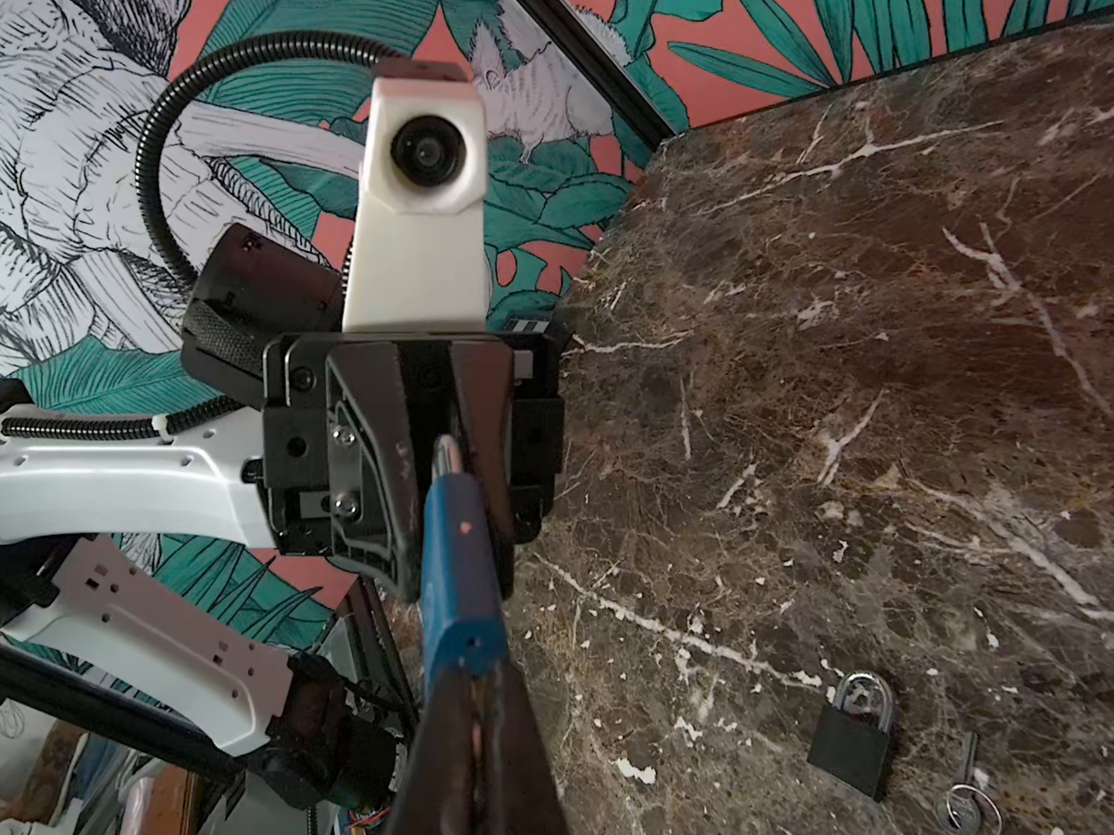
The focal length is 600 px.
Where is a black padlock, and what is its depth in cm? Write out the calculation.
Pixel: (855, 728)
Edges: (843, 780), (872, 673)
Size in the image = sqrt((872 - 843)^2 + (780 - 673)^2) = 111 px
Physical size ≈ 5.1 cm
Distance = focal length * physical size / size in the image = 600 * 5.1 / 111 = 27.6 cm
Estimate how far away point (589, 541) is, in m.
0.519
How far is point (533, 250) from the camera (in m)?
0.861
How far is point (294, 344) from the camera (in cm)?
18.8
